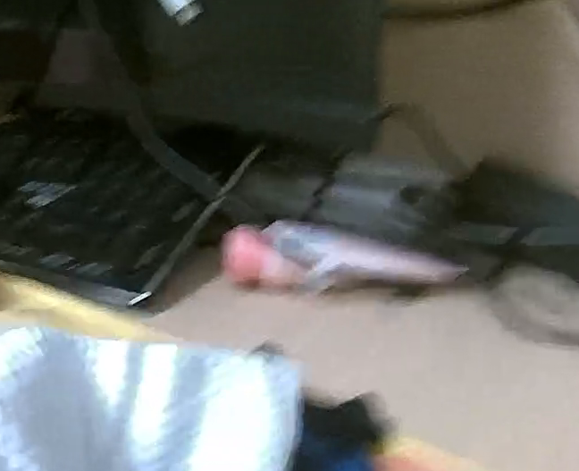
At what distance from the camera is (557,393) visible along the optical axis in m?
0.28

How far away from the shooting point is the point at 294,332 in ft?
1.04

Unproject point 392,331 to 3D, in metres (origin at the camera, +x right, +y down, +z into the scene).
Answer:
(0.051, 0.045, 0.320)

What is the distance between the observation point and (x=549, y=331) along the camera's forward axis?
0.32 metres

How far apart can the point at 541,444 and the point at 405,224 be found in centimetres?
17.2

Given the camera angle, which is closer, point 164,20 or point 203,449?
point 203,449

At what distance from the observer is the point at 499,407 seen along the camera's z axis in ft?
0.88

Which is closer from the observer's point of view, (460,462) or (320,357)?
(460,462)

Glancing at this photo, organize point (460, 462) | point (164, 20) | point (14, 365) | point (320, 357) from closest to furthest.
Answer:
point (14, 365) → point (460, 462) → point (320, 357) → point (164, 20)

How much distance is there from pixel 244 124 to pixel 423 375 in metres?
0.14

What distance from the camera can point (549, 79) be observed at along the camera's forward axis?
1.265 feet

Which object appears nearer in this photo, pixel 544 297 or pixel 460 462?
pixel 460 462

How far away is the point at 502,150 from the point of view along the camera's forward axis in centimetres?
41.7

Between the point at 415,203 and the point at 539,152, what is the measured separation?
0.295 ft

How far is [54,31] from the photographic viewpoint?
0.39 meters

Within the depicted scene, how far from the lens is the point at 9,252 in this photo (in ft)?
1.20

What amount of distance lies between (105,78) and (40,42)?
0.218ft

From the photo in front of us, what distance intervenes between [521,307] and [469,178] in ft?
0.29

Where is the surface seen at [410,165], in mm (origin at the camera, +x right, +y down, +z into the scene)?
(82, -49, 446)

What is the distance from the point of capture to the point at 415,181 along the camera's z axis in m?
0.43

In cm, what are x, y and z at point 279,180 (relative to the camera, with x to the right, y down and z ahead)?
(-0.6, -3.6, 43.3)

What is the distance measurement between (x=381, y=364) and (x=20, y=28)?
313 millimetres

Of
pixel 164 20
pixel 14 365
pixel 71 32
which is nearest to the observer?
pixel 14 365
